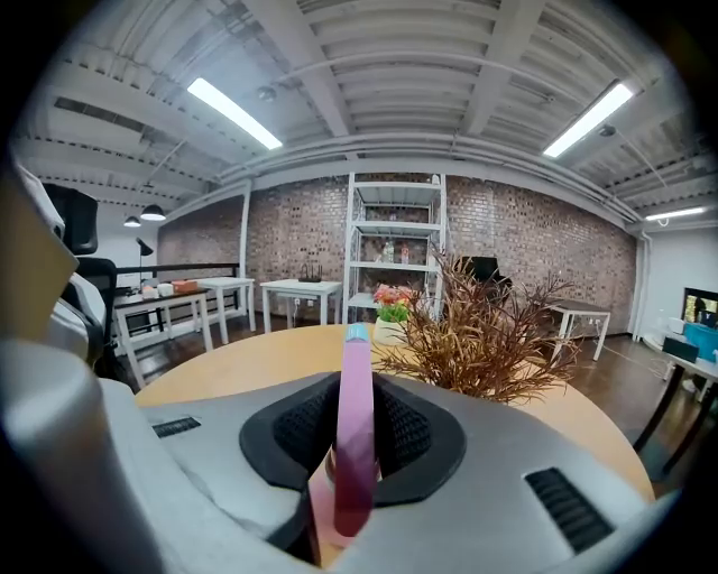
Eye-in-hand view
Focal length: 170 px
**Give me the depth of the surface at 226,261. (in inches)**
121.7 in

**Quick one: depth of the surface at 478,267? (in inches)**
44.9 in

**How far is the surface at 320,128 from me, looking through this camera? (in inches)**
76.0 in

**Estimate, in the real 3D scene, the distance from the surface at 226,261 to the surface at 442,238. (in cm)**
402.1 cm

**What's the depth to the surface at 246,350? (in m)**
0.464 m

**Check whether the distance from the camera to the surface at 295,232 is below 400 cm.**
Yep

